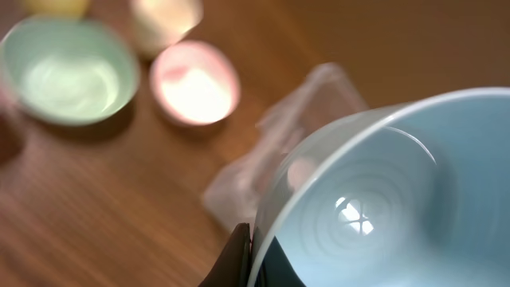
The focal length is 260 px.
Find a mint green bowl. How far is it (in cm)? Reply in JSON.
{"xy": [69, 66], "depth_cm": 30.1}
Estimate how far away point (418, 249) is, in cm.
12.7
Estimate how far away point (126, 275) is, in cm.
28.7
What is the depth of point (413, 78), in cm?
55.2
